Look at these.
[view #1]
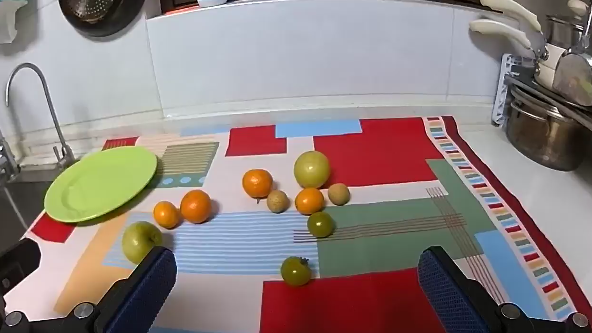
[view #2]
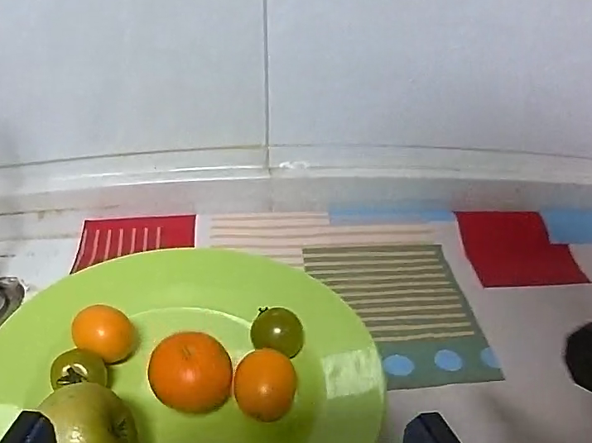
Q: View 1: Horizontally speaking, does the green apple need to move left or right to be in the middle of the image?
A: right
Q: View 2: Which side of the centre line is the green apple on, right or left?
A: left
